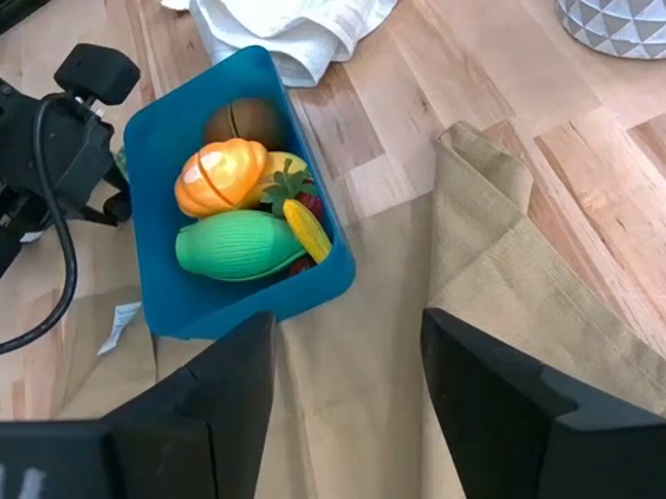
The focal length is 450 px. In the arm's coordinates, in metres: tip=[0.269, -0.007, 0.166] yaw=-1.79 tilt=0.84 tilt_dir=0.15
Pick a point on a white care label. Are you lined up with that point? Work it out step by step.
White care label: at (125, 311)
Going straight down, the gripper lands at: (445, 394)
Offset right in the image ~ -0.237 m
Offset up in the image ~ 0.072 m
Image right, in the arm's axes = (cos(yaw), sin(yaw)) = (cos(-1.79), sin(-1.79)) = (-0.217, -0.976)
Image up, in the arm's axes = (-sin(yaw), cos(yaw)) = (0.976, -0.217)
Move = offset right * image right + offset up * image up = -0.237 * (-0.217, -0.976) + 0.072 * (0.976, -0.217) = (0.122, 0.216) m
Goal = tip + move = (0.269, -0.007) + (0.122, 0.216) = (0.391, 0.209) m
Distance to move = sqrt(0.122**2 + 0.216**2) = 0.248 m
Lined up (within 0.02 m)? 0.248 >= 0.02, so no
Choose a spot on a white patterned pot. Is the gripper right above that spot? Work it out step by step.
White patterned pot: at (630, 28)
Going straight down, the gripper lands at: (445, 394)
Offset right in the image ~ 0.132 m
Offset up in the image ~ 0.197 m
Image right, in the arm's axes = (cos(yaw), sin(yaw)) = (cos(-1.79), sin(-1.79)) = (-0.217, -0.976)
Image up, in the arm's axes = (-sin(yaw), cos(yaw)) = (0.976, -0.217)
Move = offset right * image right + offset up * image up = 0.132 * (-0.217, -0.976) + 0.197 * (0.976, -0.217) = (0.164, -0.172) m
Goal = tip + move = (0.269, -0.007) + (0.164, -0.172) = (0.433, -0.179) m
Distance to move = sqrt(0.164**2 + (-0.172)**2) = 0.238 m
Lined up (within 0.02 m)? 0.238 >= 0.02, so no
